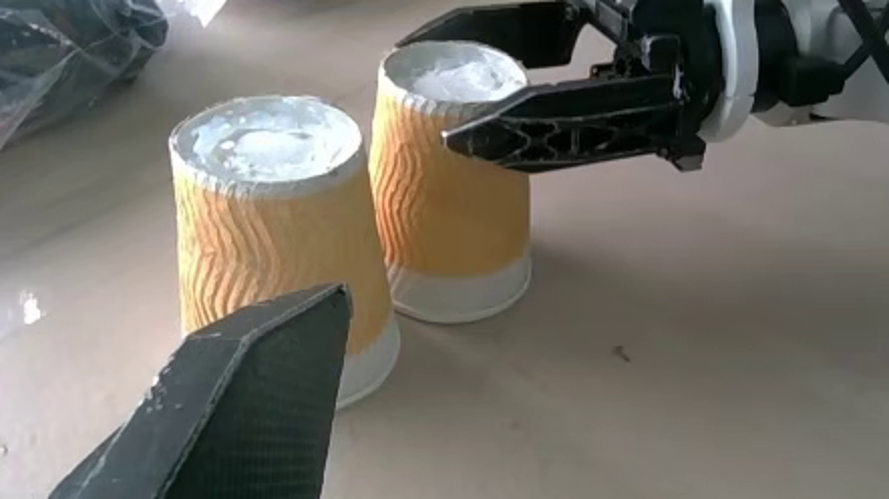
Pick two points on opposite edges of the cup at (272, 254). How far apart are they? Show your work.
Real size ≈ 6.0 cm
Edges: (179, 272), (377, 235)
Size in the image = √((377 − 179)² + (272 − 235)²) = 201 px
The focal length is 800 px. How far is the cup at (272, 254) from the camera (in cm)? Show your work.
Distance = focal length × real size ÷ size in the image = 800 × 6.0 ÷ 201 = 23.9 cm
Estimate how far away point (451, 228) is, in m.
0.28
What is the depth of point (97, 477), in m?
0.06
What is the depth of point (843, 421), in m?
0.28
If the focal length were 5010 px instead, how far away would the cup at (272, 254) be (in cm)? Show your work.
Distance = focal length × real size ÷ size in the image = 5010 × 6.0 ÷ 201 = 149.6 cm
